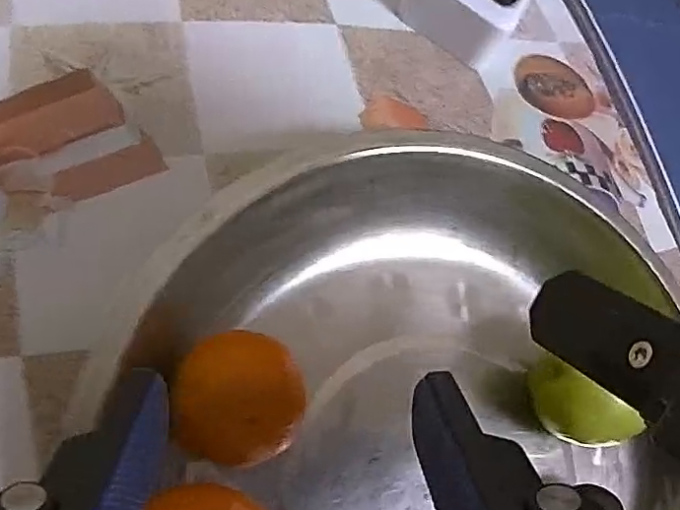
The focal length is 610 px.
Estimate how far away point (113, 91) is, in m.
0.208
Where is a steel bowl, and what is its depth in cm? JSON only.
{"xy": [390, 257], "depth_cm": 20.7}
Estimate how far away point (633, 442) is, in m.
0.203
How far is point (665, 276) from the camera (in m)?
0.204
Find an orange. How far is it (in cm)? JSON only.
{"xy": [237, 399], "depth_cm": 14.9}
